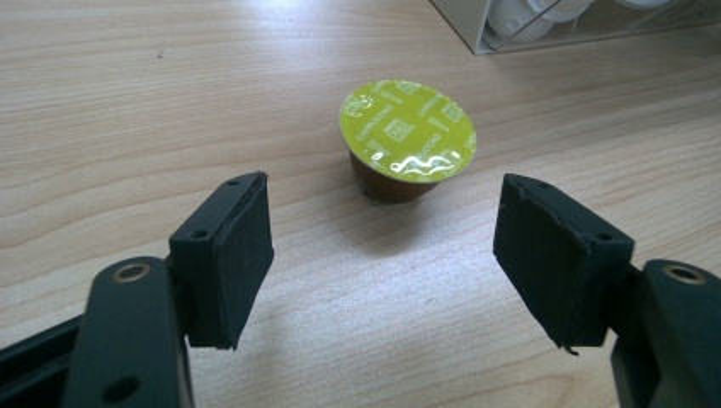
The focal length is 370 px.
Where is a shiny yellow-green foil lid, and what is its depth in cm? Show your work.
Pixel: (407, 141)
Endpoints: (343, 104), (471, 159)
Apparent size = √((471 - 343)² + (159 - 104)²) = 139 px
Physical size ≈ 5.3 cm
Distance = focal length · physical size / apparent size = 370 · 5.3 / 139 = 14.1 cm
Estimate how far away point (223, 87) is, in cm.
19.0
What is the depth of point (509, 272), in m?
0.102
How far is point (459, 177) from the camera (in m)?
0.178
